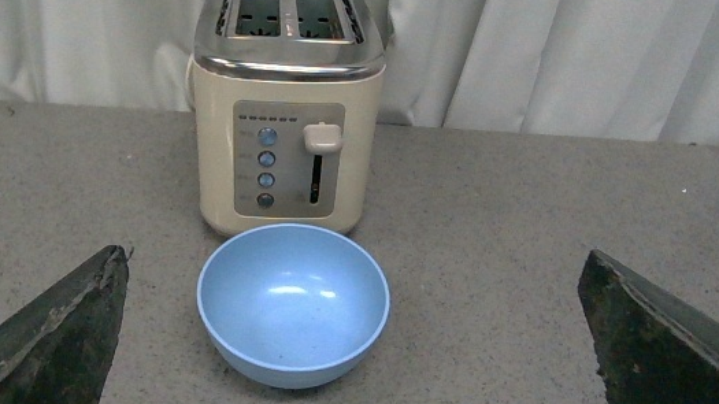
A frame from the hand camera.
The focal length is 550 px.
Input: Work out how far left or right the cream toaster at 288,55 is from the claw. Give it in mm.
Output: 17 mm left
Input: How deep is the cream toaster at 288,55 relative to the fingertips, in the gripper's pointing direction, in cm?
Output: about 31.6 cm
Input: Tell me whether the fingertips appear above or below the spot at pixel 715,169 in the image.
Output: below
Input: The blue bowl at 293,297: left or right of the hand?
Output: left
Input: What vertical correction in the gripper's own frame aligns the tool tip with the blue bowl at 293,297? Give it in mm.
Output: 248 mm down
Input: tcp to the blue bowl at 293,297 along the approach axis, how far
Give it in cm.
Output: about 25.2 cm
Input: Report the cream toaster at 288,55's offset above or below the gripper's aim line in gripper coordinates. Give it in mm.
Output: 66 mm down
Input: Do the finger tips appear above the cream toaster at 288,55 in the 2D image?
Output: no
